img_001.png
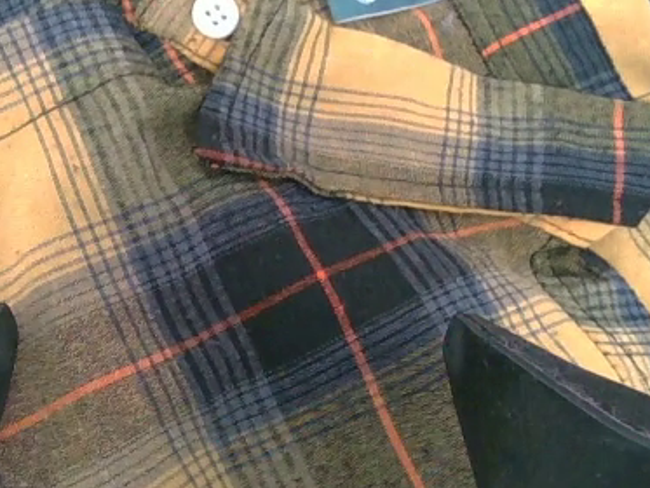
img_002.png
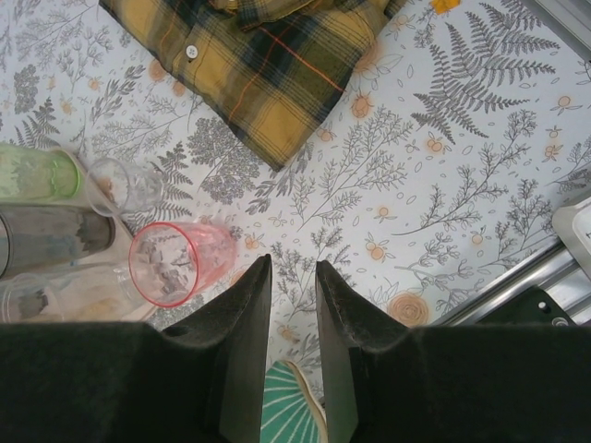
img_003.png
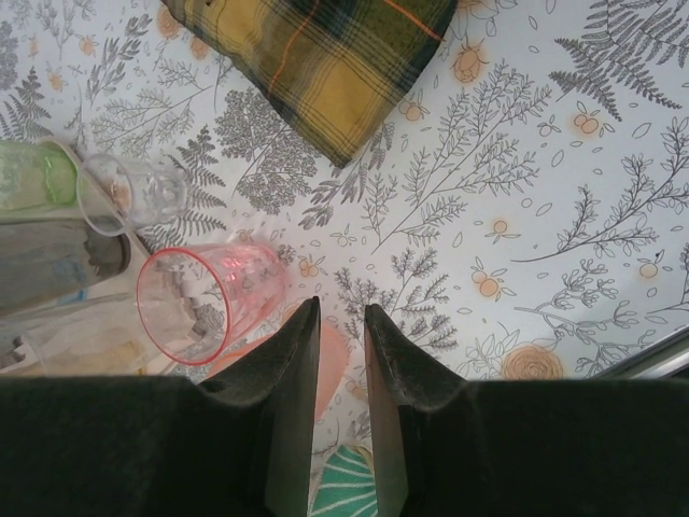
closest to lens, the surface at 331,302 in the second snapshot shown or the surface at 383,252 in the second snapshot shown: The surface at 331,302 in the second snapshot shown
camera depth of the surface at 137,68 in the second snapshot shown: 0.450 metres
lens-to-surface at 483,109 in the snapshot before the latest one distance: 0.327 metres
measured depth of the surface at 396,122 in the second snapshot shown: 0.353 metres
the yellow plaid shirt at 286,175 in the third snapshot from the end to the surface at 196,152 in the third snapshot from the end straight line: 0.023 metres
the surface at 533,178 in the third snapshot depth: 0.269 metres
